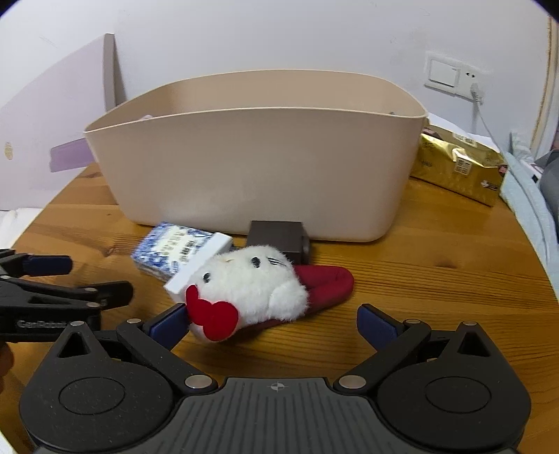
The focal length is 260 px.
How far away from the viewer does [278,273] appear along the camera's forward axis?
0.463 ft

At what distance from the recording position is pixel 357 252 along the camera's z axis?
0.217m

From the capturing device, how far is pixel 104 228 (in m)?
0.259

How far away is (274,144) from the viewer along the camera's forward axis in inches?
5.94

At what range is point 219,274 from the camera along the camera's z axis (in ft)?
0.463

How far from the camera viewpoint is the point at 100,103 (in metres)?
0.504

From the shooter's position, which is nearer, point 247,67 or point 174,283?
point 174,283

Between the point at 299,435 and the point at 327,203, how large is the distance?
160 millimetres

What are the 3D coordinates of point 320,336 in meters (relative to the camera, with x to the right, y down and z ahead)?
(0.029, 0.061, 0.165)

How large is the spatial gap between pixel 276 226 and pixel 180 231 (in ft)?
0.270

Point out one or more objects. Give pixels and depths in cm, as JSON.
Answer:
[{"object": "wooden table", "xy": [437, 279], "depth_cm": 19.0}, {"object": "plush slipper", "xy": [252, 283], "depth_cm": 13.6}, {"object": "gold foil packet", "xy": [458, 164], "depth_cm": 24.9}, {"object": "beige bin", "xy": [252, 168], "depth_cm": 16.8}]

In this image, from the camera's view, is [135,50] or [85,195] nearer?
[85,195]

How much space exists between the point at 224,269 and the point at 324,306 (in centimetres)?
7.3

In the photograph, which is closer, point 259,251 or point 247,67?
point 259,251

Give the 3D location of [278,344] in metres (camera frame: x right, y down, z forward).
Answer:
(0.000, 0.065, 0.163)

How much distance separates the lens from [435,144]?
0.256 m

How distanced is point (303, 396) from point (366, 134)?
0.139m

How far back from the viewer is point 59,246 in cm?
24.3
